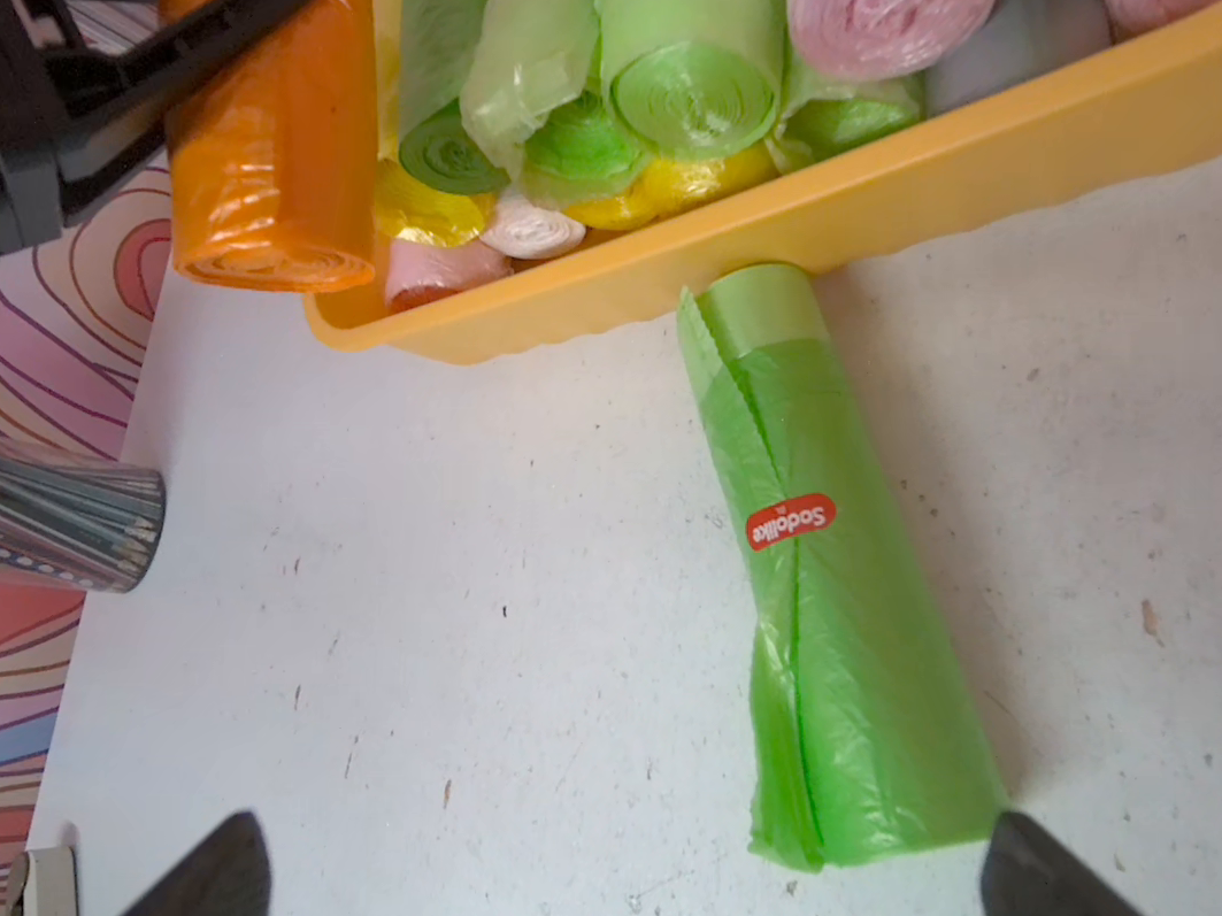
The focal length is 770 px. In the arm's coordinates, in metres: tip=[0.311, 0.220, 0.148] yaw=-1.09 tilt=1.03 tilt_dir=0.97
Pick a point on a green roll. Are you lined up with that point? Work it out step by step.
Green roll: pixel (846, 626)
Spot straight below the gripper: (907, 818)
Error right in the image ≈ -0.009 m
Error up in the image ≈ 0.039 m
Image right, in the arm's axes = (cos(yaw), sin(yaw)) = (cos(-1.09), sin(-1.09)) = (0.462, -0.887)
Image up, in the arm's axes = (-sin(yaw), cos(yaw)) = (0.887, 0.462)
Move = error right · image right + error up · image up = -0.009 · (0.462, -0.887) + 0.039 · (0.887, 0.462) = (0.030, 0.026) m
Goal = tip + move = (0.311, 0.220) + (0.030, 0.026) = (0.341, 0.246) m
Length of the move = √(0.030² + 0.026²) = 0.040 m
Lined up (within 0.02 m)? 0.040 ≥ 0.02, so no
